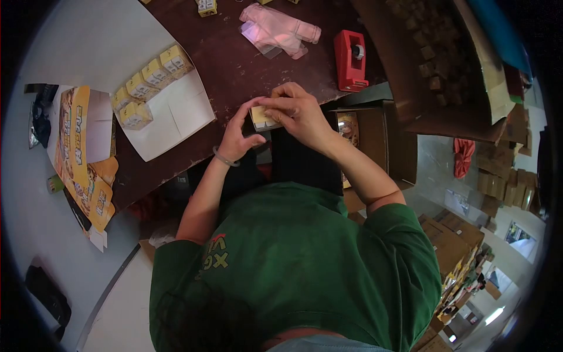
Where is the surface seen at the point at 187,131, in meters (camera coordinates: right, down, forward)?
(-0.202, -0.091, 0.363)

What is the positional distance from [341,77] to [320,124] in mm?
191

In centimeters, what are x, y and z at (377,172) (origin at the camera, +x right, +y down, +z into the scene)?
(20.4, 0.0, 32.6)

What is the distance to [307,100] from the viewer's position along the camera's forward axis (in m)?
0.267

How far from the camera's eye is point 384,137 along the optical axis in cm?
63.9

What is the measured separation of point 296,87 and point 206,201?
27.7 centimetres

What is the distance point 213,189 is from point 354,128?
72.6 cm

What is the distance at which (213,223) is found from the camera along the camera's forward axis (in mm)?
353

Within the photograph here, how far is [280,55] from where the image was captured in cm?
36.3

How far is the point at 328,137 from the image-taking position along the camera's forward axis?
0.949 ft

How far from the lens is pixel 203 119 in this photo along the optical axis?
36.5 centimetres

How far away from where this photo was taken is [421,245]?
7.06 inches

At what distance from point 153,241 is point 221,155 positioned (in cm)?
58.5

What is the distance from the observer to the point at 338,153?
0.298 metres

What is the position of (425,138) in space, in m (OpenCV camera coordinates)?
(1.166, -0.264, 1.050)

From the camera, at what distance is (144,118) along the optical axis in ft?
1.053

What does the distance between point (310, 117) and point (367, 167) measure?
0.497 ft

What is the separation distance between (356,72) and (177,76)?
16.34 inches
